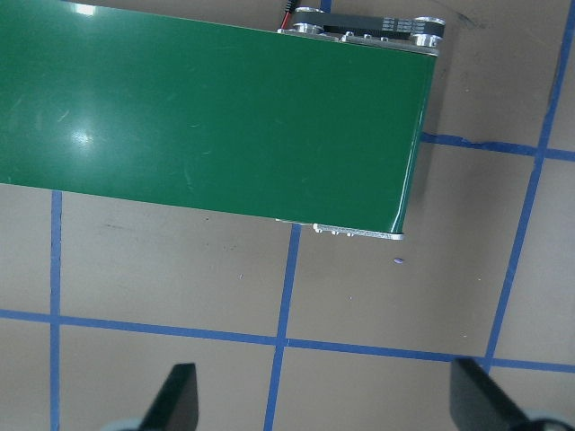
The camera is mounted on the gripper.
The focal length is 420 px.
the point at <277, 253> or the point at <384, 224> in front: The point at <384, 224>.
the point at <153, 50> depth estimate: 33.7 centimeters.
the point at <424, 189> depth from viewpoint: 43.1 centimeters.
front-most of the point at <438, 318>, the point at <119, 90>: The point at <119, 90>.
